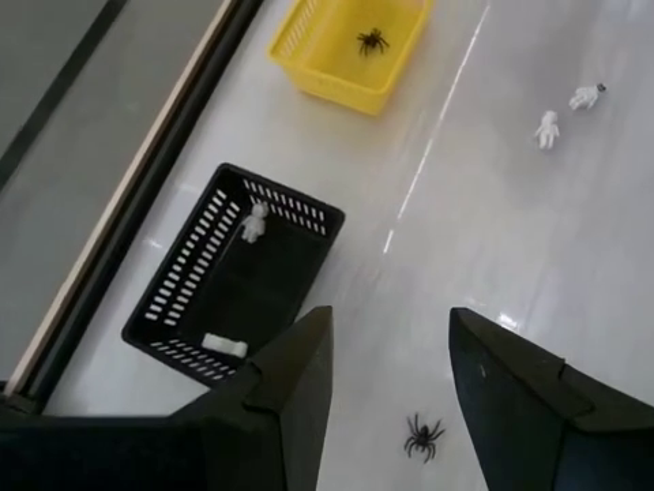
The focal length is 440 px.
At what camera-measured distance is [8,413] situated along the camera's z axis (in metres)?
0.351

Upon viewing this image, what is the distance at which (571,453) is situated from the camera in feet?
0.181

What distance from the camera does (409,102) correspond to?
1.365 ft

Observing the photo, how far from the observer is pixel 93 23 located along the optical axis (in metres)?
1.724

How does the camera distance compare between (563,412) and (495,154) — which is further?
(495,154)

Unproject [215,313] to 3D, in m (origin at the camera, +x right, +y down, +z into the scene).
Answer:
(-0.093, 0.057, 0.378)

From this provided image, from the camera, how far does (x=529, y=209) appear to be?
1.213 ft

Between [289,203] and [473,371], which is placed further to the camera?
[289,203]

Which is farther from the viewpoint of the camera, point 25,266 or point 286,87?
point 25,266

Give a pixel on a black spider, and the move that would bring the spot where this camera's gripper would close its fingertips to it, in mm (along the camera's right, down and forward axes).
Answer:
(421, 437), offset (56, 126, 223)

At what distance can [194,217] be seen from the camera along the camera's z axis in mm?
348

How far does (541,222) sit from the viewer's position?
14.38 inches

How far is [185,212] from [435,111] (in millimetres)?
250

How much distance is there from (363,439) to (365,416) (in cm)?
1.7

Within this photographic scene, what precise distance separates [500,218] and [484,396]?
1.039 feet

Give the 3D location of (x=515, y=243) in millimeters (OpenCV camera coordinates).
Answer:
(160, -2, 364)

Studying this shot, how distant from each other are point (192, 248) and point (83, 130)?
1468 millimetres

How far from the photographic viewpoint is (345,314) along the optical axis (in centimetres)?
36.7
